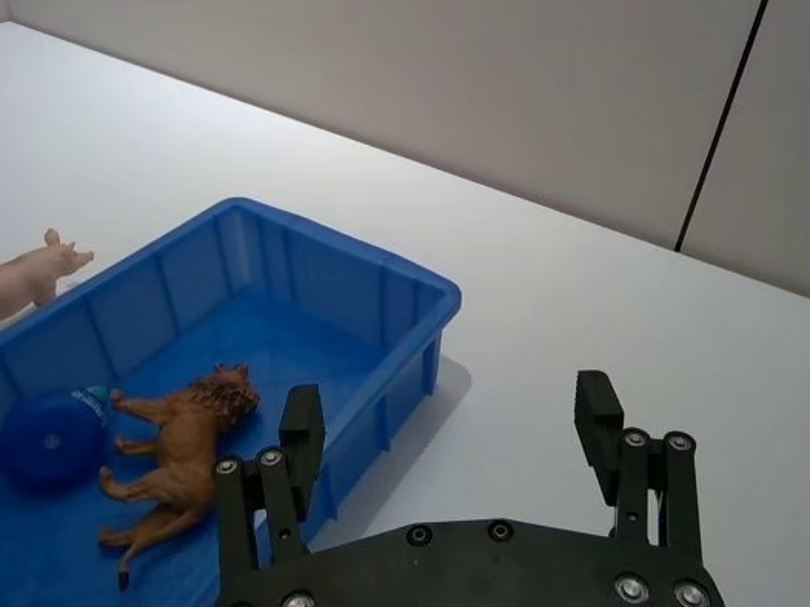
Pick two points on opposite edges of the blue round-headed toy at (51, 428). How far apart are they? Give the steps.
Real size: about 4.8 cm
Edge pixels: (51, 392), (51, 490)
Size in the image = 490 - 392 = 98 px
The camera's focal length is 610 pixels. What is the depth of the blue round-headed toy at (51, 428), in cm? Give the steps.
Depth = focal length * real size / size in the image = 610 * 4.8 / 98 = 29.9 cm
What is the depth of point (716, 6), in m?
0.405
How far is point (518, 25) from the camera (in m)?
0.487
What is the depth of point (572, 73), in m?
0.483
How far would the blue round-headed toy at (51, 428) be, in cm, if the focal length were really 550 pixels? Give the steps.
Depth = focal length * real size / size in the image = 550 * 4.8 / 98 = 26.9 cm
